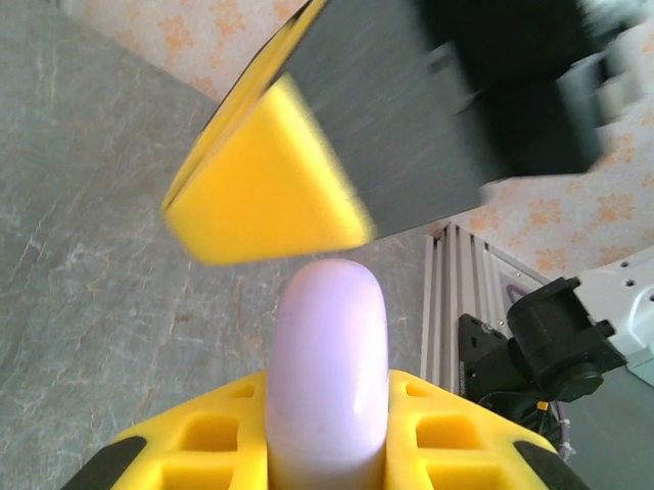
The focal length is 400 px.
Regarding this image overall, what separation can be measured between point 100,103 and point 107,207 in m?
0.18

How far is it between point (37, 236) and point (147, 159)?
0.15 metres

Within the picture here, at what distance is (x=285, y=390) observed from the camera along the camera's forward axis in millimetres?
62

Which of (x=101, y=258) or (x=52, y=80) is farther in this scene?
(x=52, y=80)

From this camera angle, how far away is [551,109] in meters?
0.09

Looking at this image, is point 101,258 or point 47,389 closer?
point 47,389

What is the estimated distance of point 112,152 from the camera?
0.42m

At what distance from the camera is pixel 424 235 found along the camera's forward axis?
61.3 centimetres

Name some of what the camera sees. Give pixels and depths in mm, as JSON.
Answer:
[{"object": "lavender charging case", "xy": [327, 369], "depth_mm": 60}]

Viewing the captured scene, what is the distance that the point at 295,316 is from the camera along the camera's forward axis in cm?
6.7

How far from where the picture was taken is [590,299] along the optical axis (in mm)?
331

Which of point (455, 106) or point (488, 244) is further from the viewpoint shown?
point (488, 244)

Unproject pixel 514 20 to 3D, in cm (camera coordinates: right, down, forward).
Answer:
(3.9, -4.6, 8.1)

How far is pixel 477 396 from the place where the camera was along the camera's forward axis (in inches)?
16.04

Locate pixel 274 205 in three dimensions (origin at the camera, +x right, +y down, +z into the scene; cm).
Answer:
(-0.9, -0.8, 7.7)

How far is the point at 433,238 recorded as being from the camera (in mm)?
661

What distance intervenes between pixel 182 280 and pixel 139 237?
0.06 metres

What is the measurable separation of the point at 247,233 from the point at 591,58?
3.04 inches
